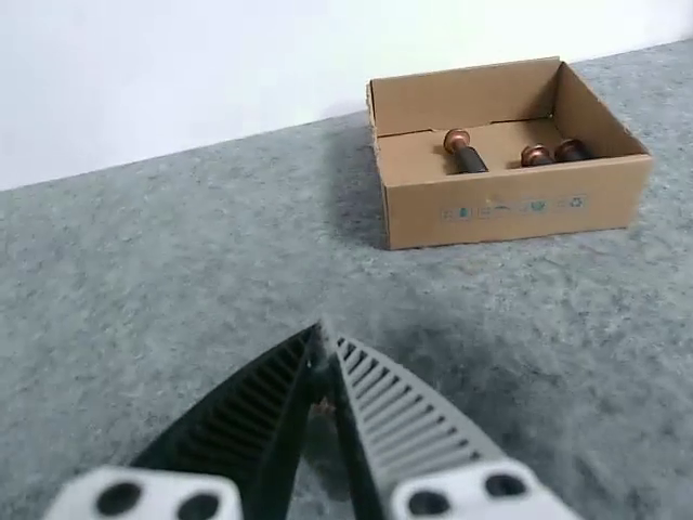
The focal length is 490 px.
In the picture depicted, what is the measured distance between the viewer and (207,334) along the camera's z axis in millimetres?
274

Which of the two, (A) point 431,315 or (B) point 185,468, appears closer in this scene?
(B) point 185,468

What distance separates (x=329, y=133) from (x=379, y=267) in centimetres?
18.0

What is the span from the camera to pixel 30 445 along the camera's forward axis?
0.234m

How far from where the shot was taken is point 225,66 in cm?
40.6

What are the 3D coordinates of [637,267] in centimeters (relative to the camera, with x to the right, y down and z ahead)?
(16.3, 0.4, 27.5)

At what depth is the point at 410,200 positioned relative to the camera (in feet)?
0.924

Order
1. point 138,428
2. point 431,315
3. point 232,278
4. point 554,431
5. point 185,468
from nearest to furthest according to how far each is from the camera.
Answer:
1. point 185,468
2. point 554,431
3. point 138,428
4. point 431,315
5. point 232,278

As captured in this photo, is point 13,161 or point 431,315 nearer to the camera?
point 431,315

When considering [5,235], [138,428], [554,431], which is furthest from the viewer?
[5,235]

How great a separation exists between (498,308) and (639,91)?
0.292 m

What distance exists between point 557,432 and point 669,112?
0.318 meters

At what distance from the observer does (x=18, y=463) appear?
228 mm

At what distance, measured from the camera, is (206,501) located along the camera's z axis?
7.5cm

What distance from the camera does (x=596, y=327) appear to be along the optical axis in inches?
9.76

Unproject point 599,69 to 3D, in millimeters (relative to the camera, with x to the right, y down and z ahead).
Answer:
(240, -180, 466)

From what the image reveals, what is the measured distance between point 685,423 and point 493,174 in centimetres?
14.8

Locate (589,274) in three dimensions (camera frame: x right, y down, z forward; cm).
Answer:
(13.6, 0.9, 27.5)

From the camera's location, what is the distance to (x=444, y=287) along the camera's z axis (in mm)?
281

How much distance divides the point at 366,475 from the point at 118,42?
39.4 centimetres

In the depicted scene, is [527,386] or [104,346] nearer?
[527,386]

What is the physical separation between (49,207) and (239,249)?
0.182m

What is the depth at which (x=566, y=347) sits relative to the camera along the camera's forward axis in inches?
9.50
